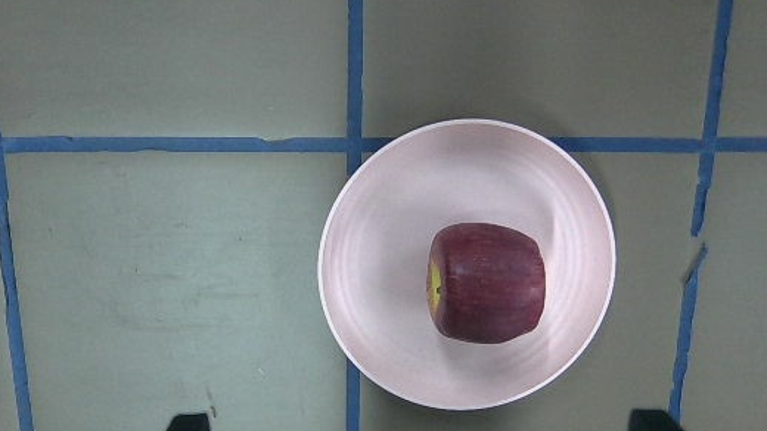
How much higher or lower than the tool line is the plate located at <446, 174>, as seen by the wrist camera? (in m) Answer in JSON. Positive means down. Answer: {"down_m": -0.032}
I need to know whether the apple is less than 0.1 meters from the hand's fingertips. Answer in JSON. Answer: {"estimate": false}
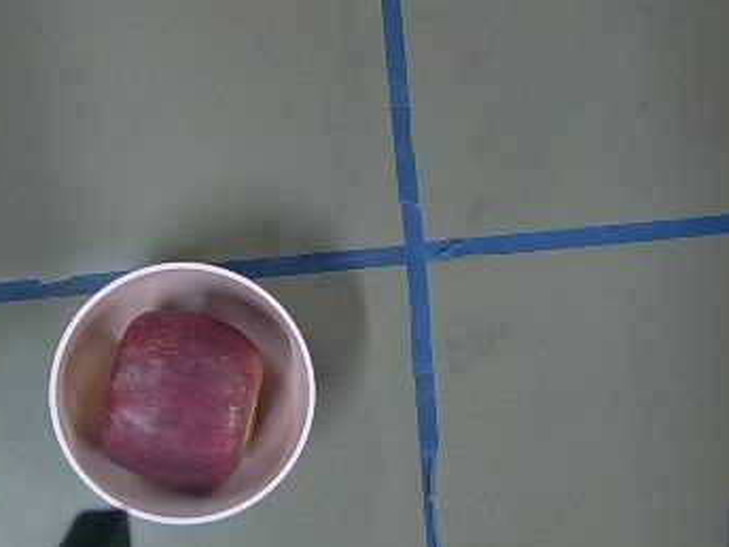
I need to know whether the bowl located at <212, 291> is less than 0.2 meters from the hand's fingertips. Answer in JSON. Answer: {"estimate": false}
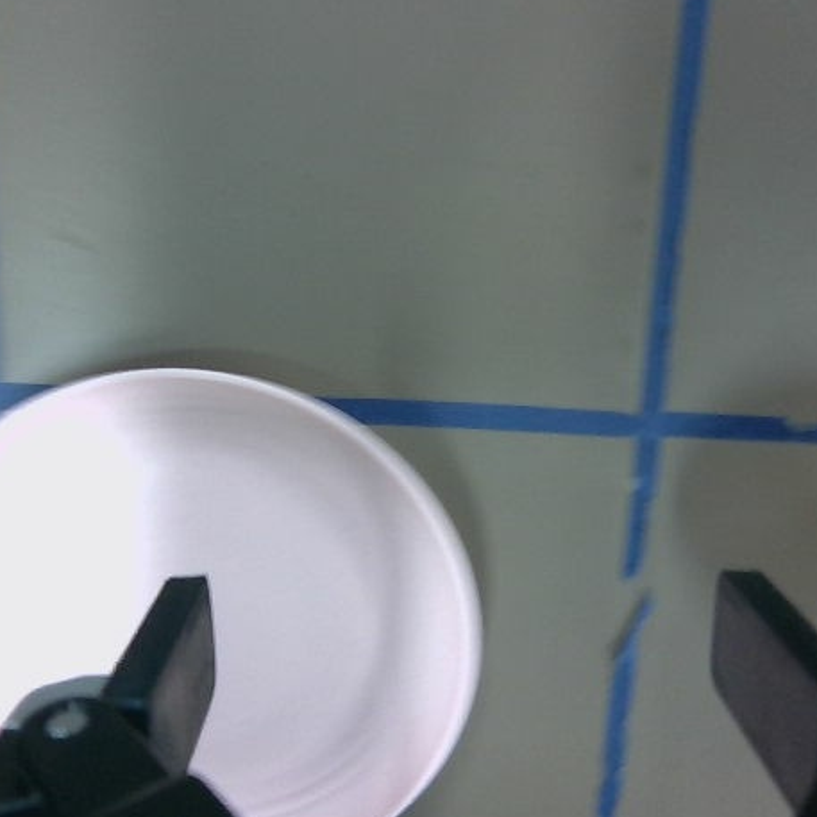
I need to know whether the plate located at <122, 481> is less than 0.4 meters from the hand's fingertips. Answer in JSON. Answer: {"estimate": true}
